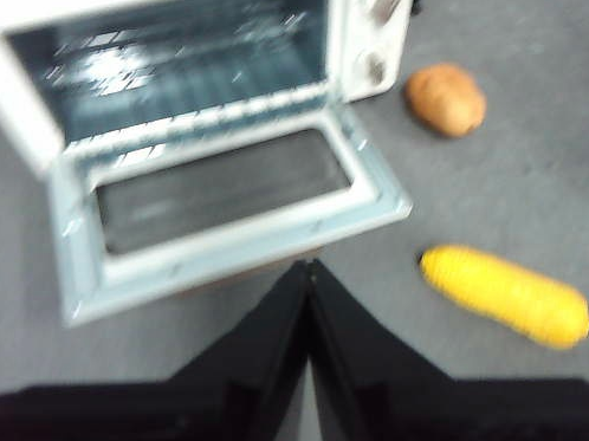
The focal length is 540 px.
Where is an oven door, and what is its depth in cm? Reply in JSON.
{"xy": [228, 194], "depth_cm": 52.3}
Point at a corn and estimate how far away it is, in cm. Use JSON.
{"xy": [505, 293], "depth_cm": 43.1}
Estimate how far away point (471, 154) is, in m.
0.555
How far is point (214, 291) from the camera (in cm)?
46.5
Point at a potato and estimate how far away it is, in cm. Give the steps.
Location: (446, 99)
Endpoints: (423, 67), (468, 132)
Span in pixels = √((468 - 423)² + (132 - 67)²) = 79 px
True span ≈ 8.2 cm
Distance = focal length × true span / span in pixels = 540 × 8.2 / 79 = 56.1 cm
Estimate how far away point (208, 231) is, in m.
0.499
